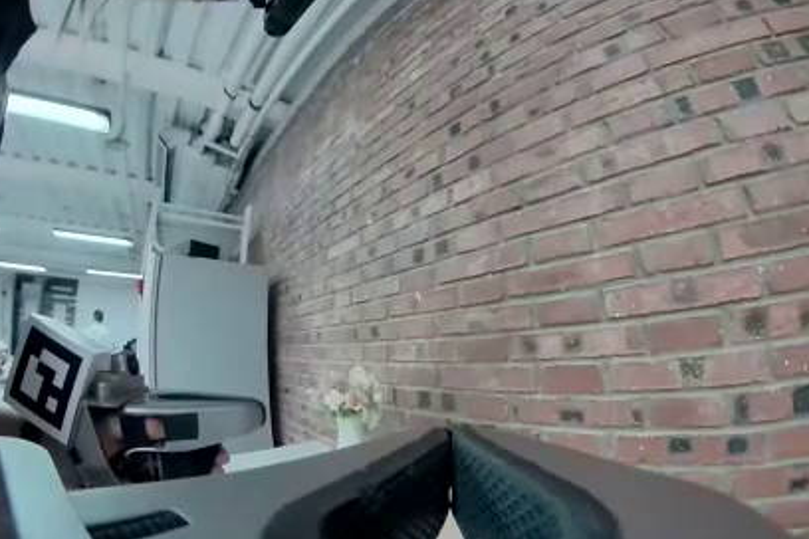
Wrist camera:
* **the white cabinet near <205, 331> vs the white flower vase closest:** the white flower vase
